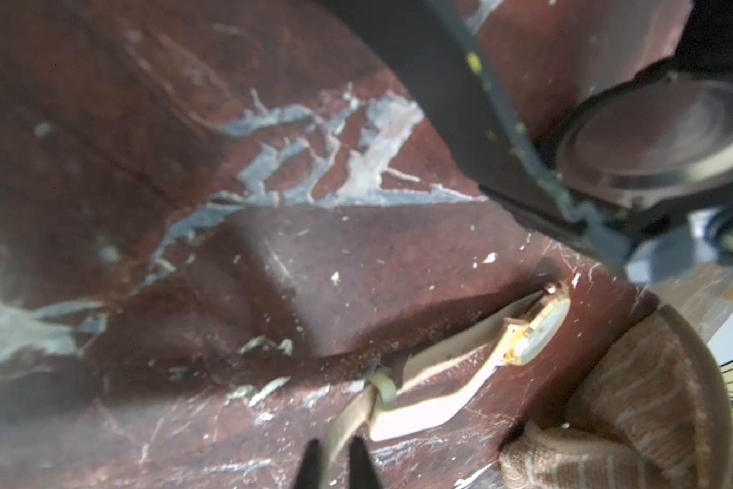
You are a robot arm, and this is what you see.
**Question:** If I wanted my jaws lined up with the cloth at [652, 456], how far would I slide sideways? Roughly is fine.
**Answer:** right: 0.15 meters

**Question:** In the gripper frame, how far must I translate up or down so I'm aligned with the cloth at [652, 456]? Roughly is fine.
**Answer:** down: 0.08 meters

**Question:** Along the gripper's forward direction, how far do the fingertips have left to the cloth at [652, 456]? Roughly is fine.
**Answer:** 0.05 meters

